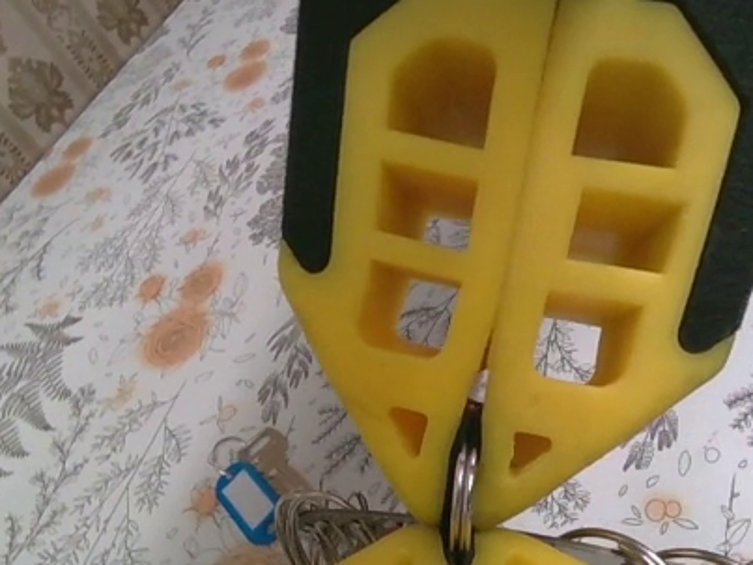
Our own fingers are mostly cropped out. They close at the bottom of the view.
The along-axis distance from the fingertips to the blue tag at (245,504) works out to 8 in.
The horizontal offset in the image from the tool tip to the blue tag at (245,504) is 4 in to the left.
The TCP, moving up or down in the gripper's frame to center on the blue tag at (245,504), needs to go 6 in down.
